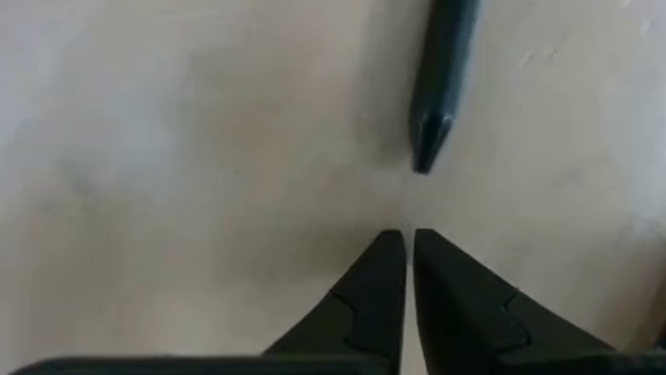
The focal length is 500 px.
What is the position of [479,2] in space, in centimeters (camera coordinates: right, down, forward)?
(3.3, -4.1, 10.6)

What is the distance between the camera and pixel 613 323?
0.12 meters

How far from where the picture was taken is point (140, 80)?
99 mm

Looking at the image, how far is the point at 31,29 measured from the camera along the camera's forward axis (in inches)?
3.75

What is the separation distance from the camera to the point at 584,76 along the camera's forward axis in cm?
11.3

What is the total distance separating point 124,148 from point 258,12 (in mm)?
38

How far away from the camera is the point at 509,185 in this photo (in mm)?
113

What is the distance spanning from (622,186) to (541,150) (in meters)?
0.03

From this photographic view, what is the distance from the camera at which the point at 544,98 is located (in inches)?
4.40

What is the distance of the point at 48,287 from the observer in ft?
0.33

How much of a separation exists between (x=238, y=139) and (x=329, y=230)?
27 mm

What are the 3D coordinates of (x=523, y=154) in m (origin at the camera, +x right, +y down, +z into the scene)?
(0.045, -0.008, 0.113)

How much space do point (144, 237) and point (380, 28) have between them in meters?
0.07

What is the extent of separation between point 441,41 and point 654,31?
58 millimetres

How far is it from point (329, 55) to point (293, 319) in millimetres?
57

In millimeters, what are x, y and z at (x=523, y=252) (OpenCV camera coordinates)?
(46, 15, 115)

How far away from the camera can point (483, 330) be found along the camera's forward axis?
2.47 inches

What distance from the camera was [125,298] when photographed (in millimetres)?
103
